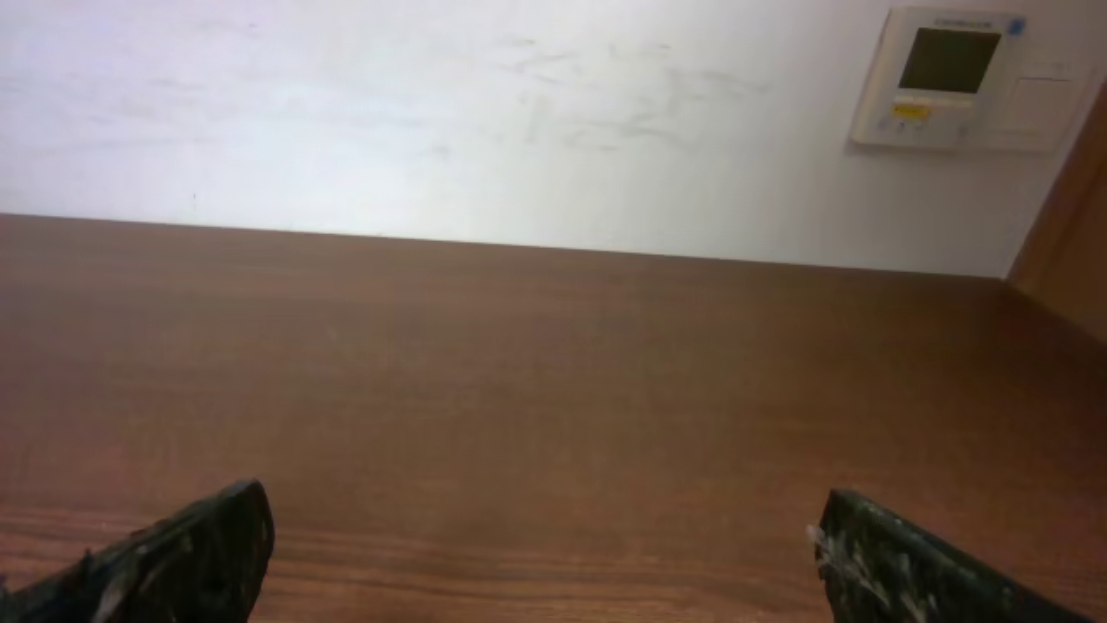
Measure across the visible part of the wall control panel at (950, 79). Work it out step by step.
Actual size ≈ 14.0 cm
Edges: (870, 73), (1008, 84)
Apparent size = √((1008 - 870)² + (84 - 73)²) = 138 px
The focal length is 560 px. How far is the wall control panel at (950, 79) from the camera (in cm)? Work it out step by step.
Depth = focal length × actual size / apparent size = 560 × 14.0 / 138 = 56.8 cm
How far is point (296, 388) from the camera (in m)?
0.386
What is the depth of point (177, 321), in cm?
44.8
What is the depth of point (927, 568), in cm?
6.9
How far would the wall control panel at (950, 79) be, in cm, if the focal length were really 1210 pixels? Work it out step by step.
Depth = focal length × actual size / apparent size = 1210 × 14.0 / 138 = 122.8 cm
